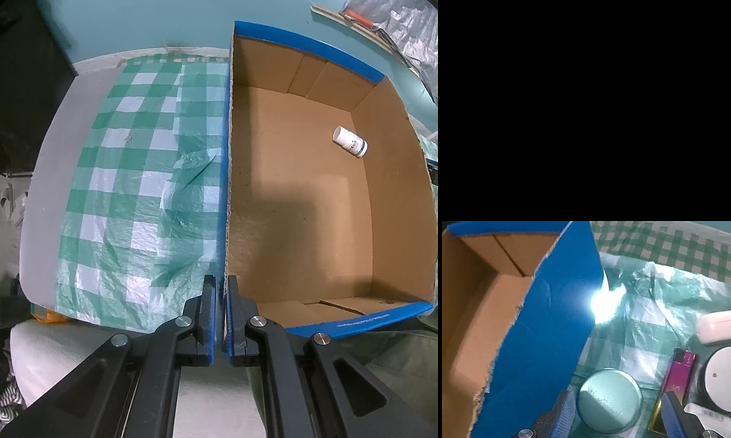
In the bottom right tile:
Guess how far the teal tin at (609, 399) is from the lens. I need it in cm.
12.2
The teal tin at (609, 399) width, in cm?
4.1
